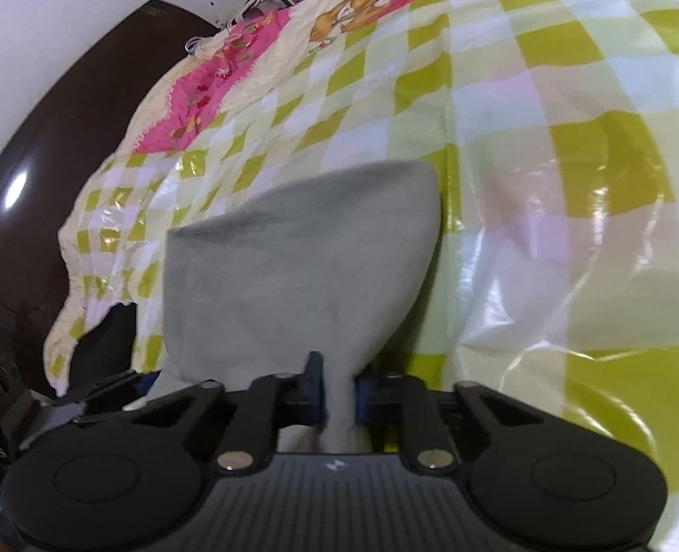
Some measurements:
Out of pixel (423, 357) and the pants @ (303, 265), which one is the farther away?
the pants @ (303, 265)
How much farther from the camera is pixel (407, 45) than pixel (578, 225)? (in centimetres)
approx. 17 centimeters
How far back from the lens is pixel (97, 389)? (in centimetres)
approx. 22 centimeters
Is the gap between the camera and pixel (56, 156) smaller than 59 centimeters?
no
